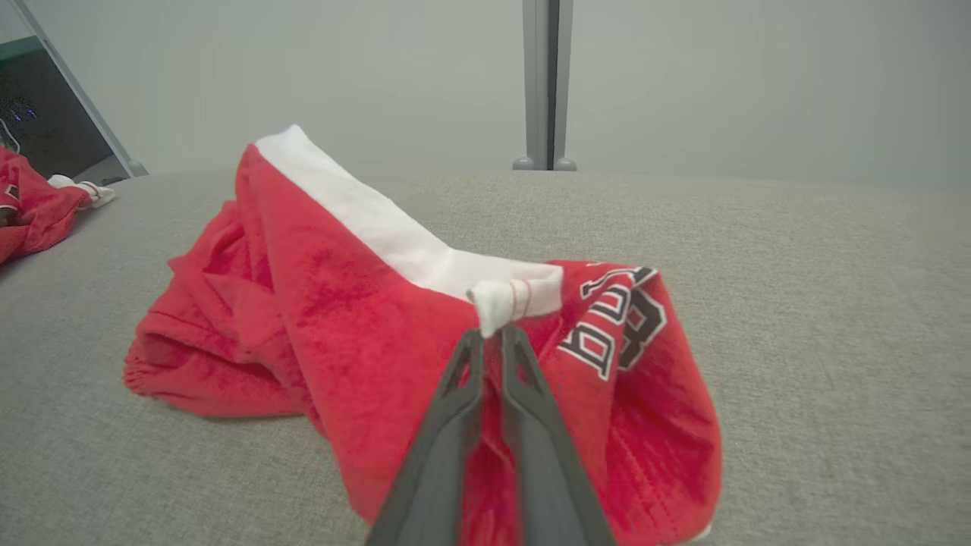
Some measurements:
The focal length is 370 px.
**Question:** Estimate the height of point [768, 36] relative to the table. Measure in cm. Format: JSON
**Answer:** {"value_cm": 4.4}

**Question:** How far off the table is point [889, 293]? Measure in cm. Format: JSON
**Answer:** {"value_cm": 0.0}

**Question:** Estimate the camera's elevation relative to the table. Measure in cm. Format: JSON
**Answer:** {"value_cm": 14.8}

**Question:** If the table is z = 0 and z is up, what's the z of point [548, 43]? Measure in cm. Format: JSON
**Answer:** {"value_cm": 3.9}

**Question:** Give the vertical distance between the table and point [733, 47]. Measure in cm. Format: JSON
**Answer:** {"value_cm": 3.1}

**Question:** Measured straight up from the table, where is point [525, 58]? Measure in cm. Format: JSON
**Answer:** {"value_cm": 2.3}

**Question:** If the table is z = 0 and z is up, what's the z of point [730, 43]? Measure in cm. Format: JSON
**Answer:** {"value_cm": 3.5}

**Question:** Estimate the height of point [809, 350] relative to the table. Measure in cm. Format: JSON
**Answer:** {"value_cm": 0.0}

